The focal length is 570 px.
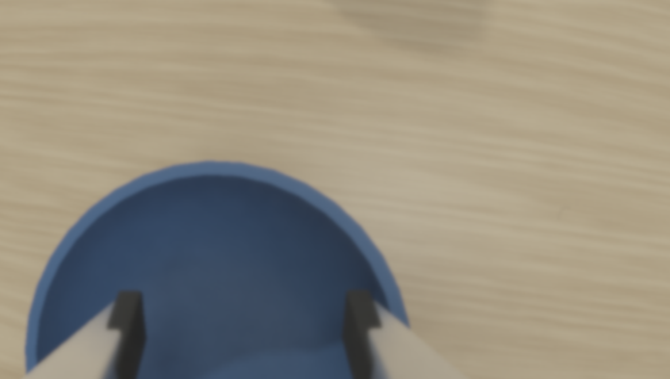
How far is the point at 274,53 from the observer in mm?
149

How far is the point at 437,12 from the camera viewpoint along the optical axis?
15.1 centimetres

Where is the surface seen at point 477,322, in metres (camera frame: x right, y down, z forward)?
(0.035, 0.031, 0.132)

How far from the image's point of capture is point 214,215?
0.421ft

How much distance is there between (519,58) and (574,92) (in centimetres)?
1.8

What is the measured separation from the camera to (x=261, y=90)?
14.7cm

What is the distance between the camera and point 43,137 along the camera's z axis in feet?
0.477

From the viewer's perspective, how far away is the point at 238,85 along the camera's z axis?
5.80 inches

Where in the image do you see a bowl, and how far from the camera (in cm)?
(222, 309), 13.0 cm

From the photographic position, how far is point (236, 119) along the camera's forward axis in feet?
0.476

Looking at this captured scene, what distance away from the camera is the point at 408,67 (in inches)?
5.81

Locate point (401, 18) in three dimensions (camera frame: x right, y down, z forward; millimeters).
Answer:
(19, -46, 151)
